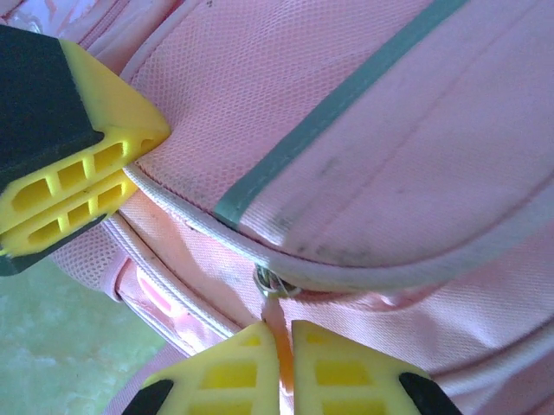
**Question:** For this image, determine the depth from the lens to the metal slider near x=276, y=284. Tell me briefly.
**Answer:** 9.0cm or so.

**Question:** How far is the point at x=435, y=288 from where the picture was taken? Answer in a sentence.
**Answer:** That's 9.6cm.

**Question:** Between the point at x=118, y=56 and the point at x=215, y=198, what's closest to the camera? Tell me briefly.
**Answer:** Closer: the point at x=215, y=198

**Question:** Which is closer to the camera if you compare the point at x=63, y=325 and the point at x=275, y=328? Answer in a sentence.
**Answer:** The closer one is the point at x=275, y=328.

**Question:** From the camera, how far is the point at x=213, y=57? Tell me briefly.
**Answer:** 11.9cm.

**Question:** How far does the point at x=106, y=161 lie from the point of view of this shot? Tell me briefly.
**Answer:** About 10.0cm from the camera.

